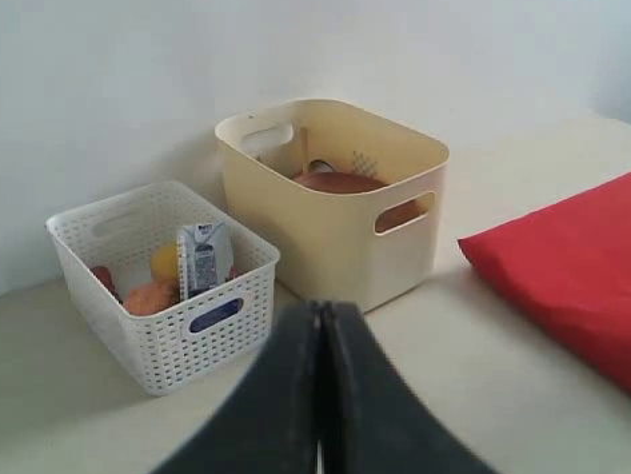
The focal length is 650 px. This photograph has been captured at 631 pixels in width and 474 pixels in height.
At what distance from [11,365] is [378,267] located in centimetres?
34.3

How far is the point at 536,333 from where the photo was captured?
62.7cm

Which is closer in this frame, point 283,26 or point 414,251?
point 414,251

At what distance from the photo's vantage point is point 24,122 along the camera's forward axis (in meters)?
0.626

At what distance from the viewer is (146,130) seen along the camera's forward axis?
27.38 inches

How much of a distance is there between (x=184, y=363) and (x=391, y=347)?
185 mm

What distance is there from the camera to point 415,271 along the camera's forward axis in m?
0.676

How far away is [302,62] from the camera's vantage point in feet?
2.493

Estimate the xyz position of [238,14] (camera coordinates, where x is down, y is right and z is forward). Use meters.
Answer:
(-0.239, -0.083, 0.688)

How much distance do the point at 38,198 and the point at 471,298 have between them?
450mm

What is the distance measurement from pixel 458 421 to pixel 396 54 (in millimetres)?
481

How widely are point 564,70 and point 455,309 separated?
0.563 meters

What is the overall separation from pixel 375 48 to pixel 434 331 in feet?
1.222

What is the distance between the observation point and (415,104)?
2.923 ft

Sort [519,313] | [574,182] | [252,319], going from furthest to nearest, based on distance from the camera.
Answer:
[574,182], [519,313], [252,319]

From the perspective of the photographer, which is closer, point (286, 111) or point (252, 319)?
point (252, 319)

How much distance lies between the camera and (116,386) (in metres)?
0.582

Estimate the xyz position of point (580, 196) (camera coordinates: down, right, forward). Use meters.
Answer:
(-0.051, 0.337, 0.834)

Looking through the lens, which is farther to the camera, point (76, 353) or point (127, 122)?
point (127, 122)

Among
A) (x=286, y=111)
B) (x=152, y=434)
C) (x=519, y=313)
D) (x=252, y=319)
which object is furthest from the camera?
(x=286, y=111)

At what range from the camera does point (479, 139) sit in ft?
3.269

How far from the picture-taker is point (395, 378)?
9.2 cm

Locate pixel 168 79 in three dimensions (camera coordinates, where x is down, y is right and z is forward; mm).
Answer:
(-166, -155, 682)
